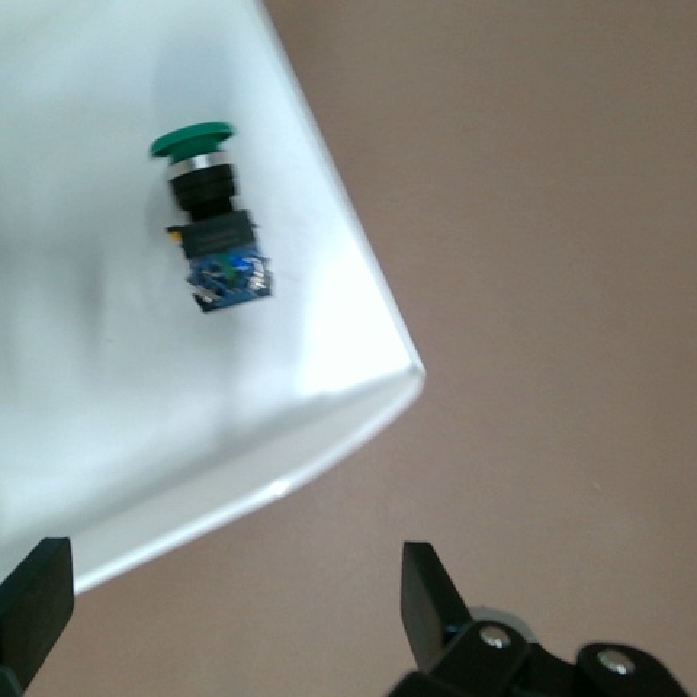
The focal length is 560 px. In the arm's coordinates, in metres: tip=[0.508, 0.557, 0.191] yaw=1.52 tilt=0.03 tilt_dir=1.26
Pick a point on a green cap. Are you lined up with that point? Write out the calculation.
Green cap: pixel (199, 138)
Where the gripper would land: (250, 423)
Gap right in the picture ≈ -0.019 m
Gap up in the picture ≈ 0.141 m
Picture right, in the arm's axes = (cos(yaw), sin(yaw)) = (cos(1.52), sin(1.52)) = (0.051, 0.999)
Picture up, in the arm's axes = (-sin(yaw), cos(yaw)) = (-0.999, 0.051)
Move = gap right * picture right + gap up * picture up = -0.019 * (0.051, 0.999) + 0.141 * (-0.999, 0.051) = (-0.142, -0.012) m
New position = tip + move = (0.508, 0.557) + (-0.142, -0.012) = (0.366, 0.545) m
Length of the move = sqrt((-0.142)^2 + (-0.012)^2) = 0.143 m
Lined up (within 0.02 m)? 0.143 >= 0.02, so no
